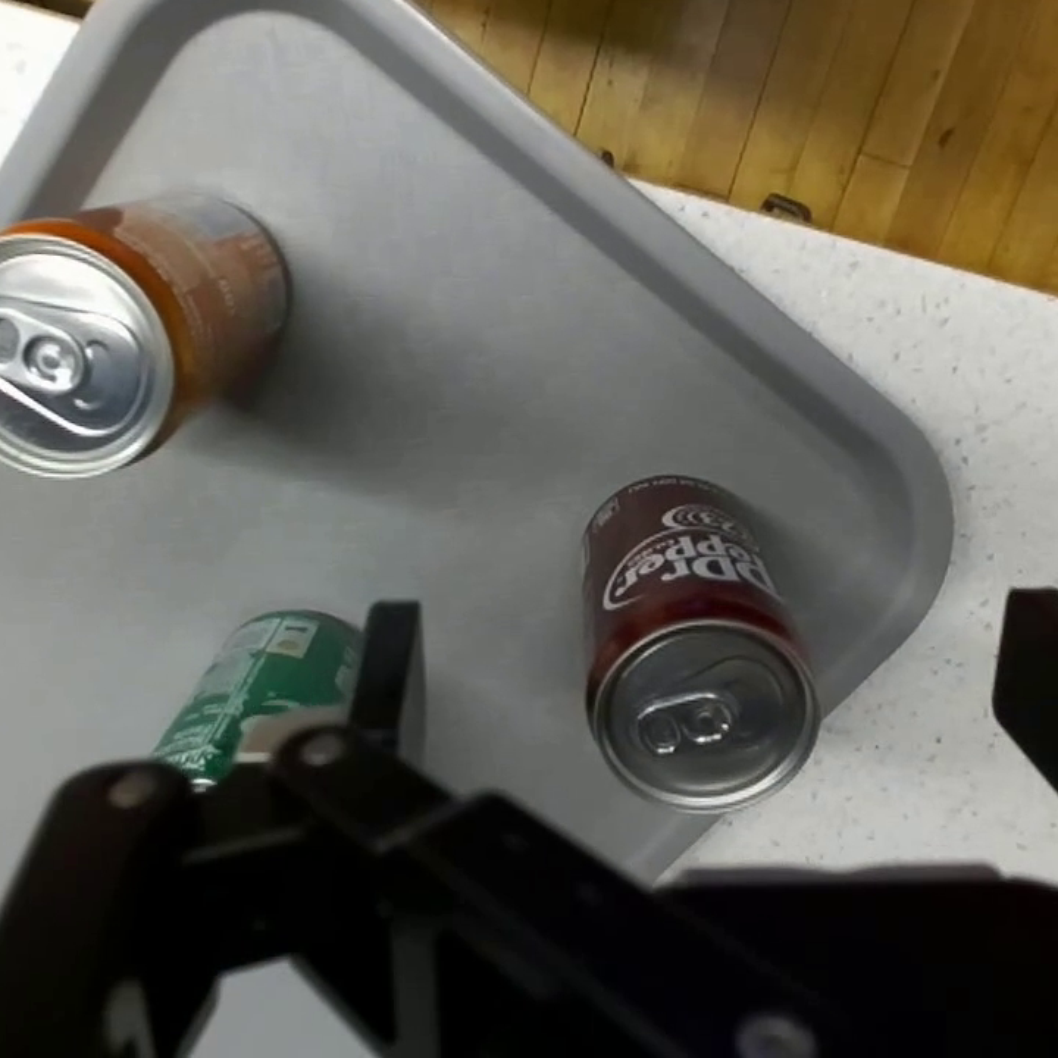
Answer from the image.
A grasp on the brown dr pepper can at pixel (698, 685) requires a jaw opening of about five centimetres.
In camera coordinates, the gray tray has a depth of thirty-three centimetres.
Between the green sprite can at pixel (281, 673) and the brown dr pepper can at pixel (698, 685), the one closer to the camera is the brown dr pepper can.
